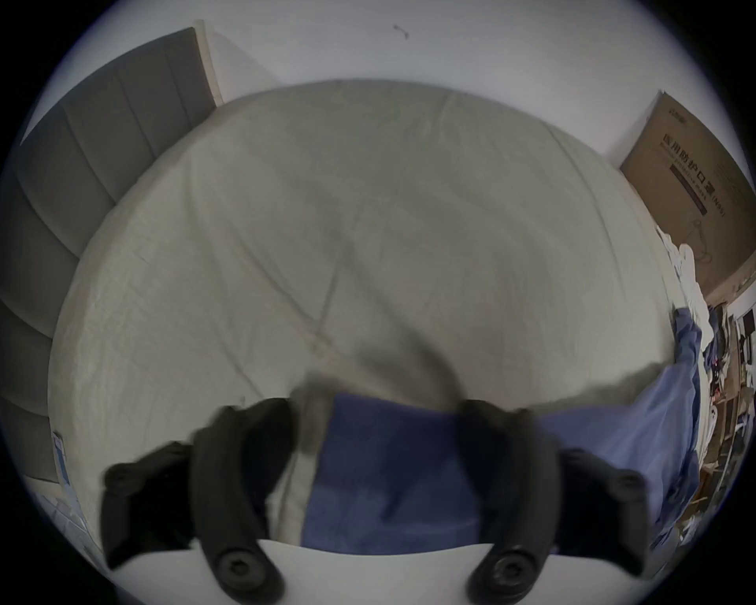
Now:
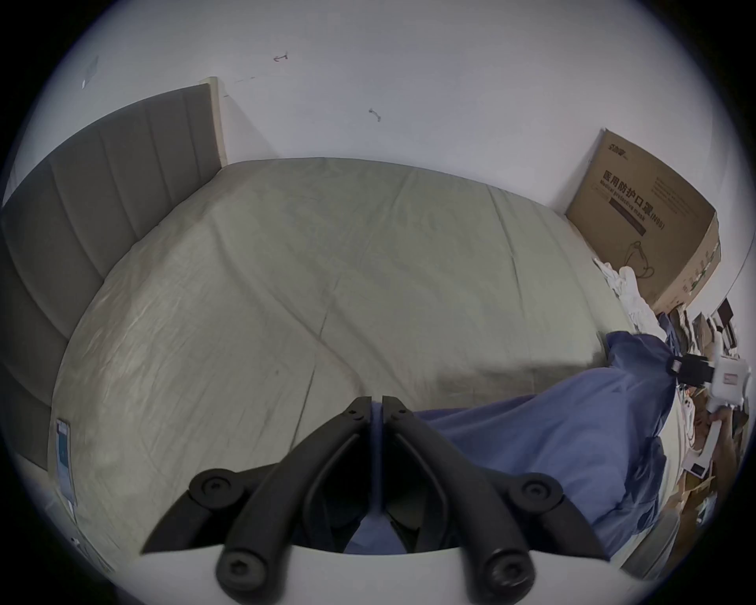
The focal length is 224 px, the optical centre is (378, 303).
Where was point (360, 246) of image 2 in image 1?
[394, 162]
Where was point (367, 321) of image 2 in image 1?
[417, 293]
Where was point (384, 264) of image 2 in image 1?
[439, 190]
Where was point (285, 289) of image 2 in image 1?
[265, 234]
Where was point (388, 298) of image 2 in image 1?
[453, 247]
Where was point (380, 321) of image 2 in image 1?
[442, 294]
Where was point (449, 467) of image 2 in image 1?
on the gripper
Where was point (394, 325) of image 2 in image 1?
[468, 303]
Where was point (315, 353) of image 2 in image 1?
[313, 365]
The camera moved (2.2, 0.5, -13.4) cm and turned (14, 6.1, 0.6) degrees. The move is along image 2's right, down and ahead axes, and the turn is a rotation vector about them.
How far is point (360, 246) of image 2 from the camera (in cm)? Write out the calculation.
Same point in image 1: (394, 162)
Lens distortion: too large to triangulate
Depth ≈ 35.4 cm
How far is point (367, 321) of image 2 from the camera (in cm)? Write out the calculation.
Same point in image 1: (417, 293)
Lens distortion: small
Corrected for the turn = (417, 293) rotated by (-14, -6.1, -0.6) degrees = (393, 348)
Disparity in y = 348 − 321 = 27 px
Pixels from centre = 348 − 303 = 45 px
Depth = (focal length × move down − pixels from centre × move ahead) ÷ disparity = (224 × 0.5 − 45 × (-13.4)) ÷ 27 = (112 − (-603)) ÷ 27 = 715 ÷ 27 = 26.5 cm
